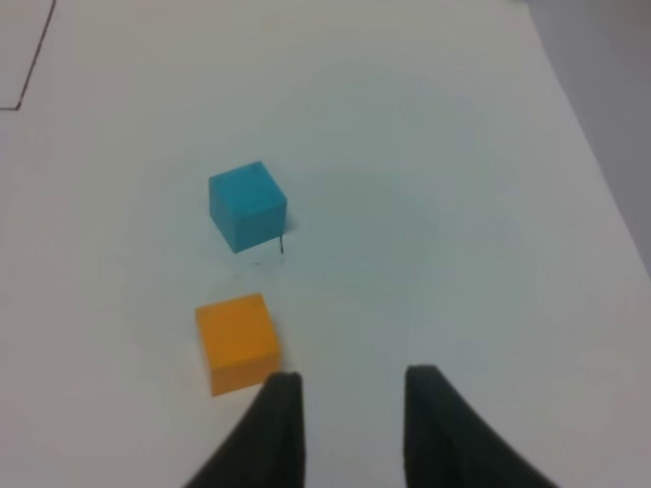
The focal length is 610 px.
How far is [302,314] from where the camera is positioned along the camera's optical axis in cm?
41.0

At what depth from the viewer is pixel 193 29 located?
594mm

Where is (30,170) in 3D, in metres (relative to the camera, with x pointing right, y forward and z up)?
(-0.219, 0.462, 0.058)

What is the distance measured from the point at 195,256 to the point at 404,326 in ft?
0.500

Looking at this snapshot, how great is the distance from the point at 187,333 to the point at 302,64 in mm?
303

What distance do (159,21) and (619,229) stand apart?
454 millimetres

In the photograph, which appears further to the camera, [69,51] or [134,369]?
[69,51]

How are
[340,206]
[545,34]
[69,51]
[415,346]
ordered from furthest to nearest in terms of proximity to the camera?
[545,34]
[69,51]
[340,206]
[415,346]

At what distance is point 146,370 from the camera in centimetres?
37.4

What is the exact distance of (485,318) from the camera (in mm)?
423

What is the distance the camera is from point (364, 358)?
1.295 ft

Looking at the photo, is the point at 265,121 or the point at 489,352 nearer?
the point at 489,352

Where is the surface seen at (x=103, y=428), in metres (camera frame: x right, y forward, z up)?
(-0.124, 0.349, -0.102)

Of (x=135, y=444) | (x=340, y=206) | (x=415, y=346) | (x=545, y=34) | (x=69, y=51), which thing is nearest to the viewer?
(x=135, y=444)

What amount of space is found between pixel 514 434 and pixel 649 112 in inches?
11.33

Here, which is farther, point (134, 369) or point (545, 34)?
point (545, 34)

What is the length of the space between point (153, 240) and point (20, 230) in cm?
8.9

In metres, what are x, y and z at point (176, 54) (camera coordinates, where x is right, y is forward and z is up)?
(-0.135, 0.568, 0.178)

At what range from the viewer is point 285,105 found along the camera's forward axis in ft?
1.775

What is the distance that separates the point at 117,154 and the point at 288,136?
137 mm

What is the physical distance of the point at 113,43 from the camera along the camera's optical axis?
1.861ft

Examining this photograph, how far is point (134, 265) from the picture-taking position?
41.9 centimetres

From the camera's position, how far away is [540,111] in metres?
0.570
